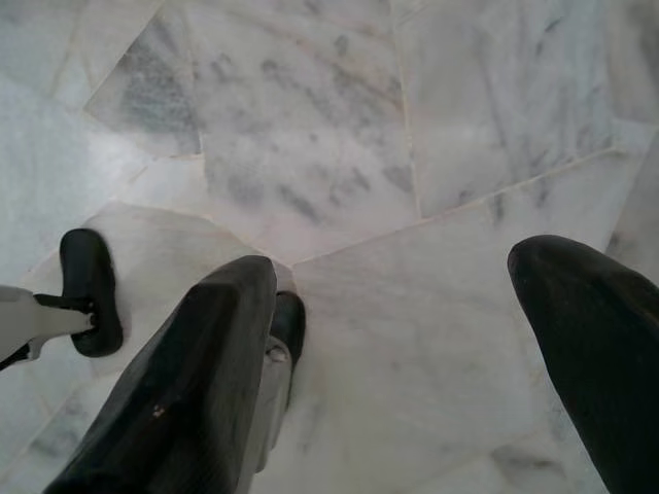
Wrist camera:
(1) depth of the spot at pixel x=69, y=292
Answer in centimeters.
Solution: 59.1
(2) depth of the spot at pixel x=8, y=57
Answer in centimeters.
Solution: 61.9
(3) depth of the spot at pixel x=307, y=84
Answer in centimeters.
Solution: 62.8
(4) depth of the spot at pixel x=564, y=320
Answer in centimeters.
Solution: 7.9
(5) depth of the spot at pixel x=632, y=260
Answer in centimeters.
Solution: 65.0
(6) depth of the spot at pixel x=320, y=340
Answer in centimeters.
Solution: 64.3
